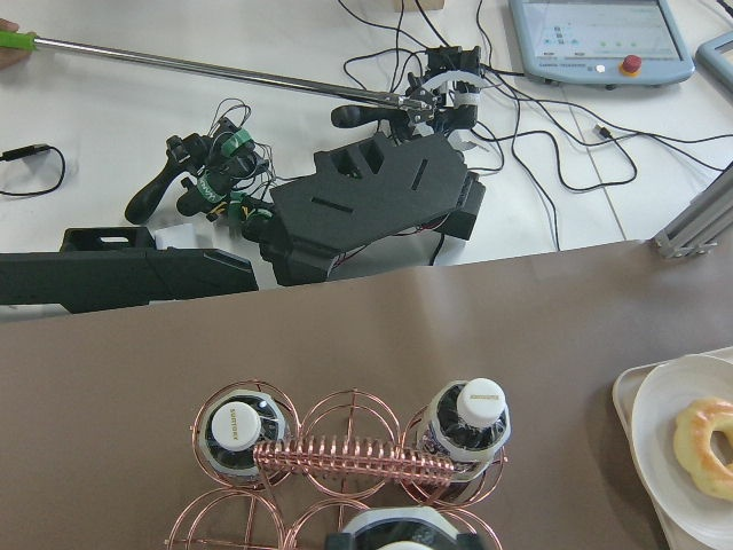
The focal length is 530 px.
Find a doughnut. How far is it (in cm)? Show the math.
Location: (708, 415)
Opposite edges: (703, 399), (703, 492)
Apparent span = 492 - 399 = 93 px
Actual span ≈ 9.3 cm
Distance from the camera = focal length * actual span / apparent span = 530 * 9.3 / 93 = 53.0 cm
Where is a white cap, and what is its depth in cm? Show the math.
Location: (235, 423)
Opposite edges: (219, 443), (253, 409)
Apparent span = sqrt((253 - 219)^2 + (443 - 409)^2) = 48 px
Actual span ≈ 3.0 cm
Distance from the camera = focal length * actual span / apparent span = 530 * 3.0 / 48 = 33.1 cm
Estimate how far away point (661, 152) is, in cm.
88.2
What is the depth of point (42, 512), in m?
0.510
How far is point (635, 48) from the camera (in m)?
0.930
